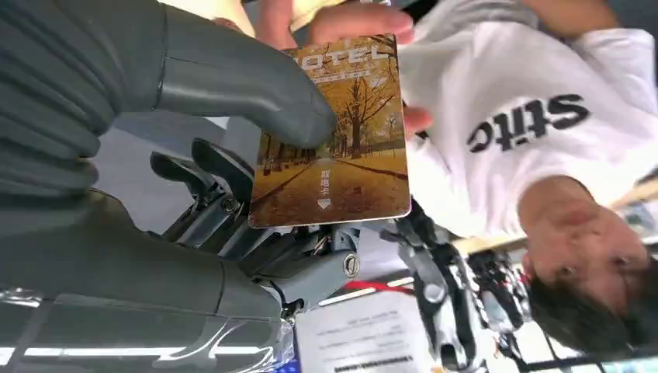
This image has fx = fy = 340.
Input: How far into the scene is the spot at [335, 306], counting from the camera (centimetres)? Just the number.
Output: 897
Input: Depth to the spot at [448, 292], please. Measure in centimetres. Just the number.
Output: 171
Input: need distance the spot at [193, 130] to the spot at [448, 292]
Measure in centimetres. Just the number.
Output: 166
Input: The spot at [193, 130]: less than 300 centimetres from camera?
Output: yes
